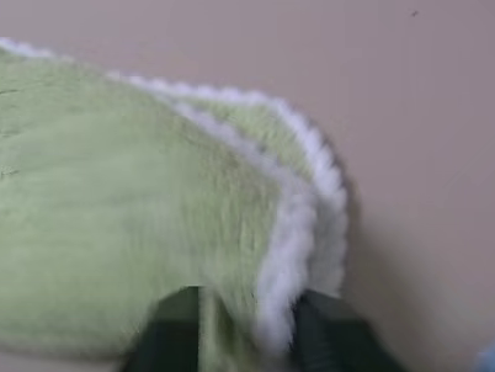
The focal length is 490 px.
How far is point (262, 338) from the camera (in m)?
0.090
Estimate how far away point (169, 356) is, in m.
0.074
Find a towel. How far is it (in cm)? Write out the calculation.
Location: (8, 192)
Edge pixels: (15, 349), (95, 68)
Apparent span = sqrt((95 - 15)^2 + (349 - 68)^2) = 292 px
Actual span ≈ 8.1 cm
Depth = focal length * actual span / apparent span = 490 * 8.1 / 292 = 13.6 cm
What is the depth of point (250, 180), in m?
0.108
